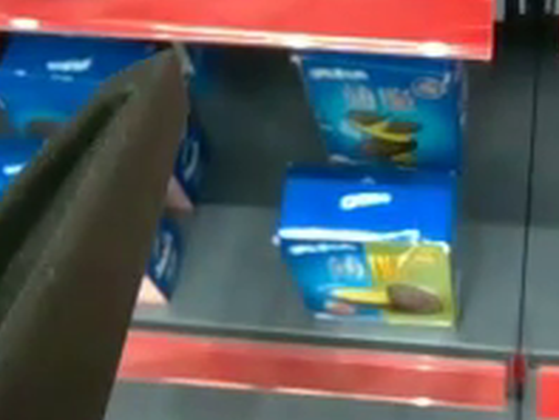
Compute the depth of pixel x=546, y=183 in camera coordinates. In centimetres, please. A rough figure will do. 60 centimeters from the camera.
Give me the depth of pixel x=103, y=347. In centimetres, please. A rough figure will do. The depth is 10 centimeters.
Is pixel x=495, y=171 farther from the camera than pixel x=361, y=217, or is it the other way around? Pixel x=495, y=171 is the farther one.
How long would a straight line from pixel x=191, y=197 to pixel x=103, y=347 be in centimetres? A rough figure will do. I'd say 54 centimeters.
Tell me the distance from the camera to pixel x=288, y=202. In centimetres, please. A rough figure will do. Roughly 49 centimeters from the viewpoint.
From the viewpoint of this shot, is pixel x=4, y=92 under 140 centimeters away? Yep.
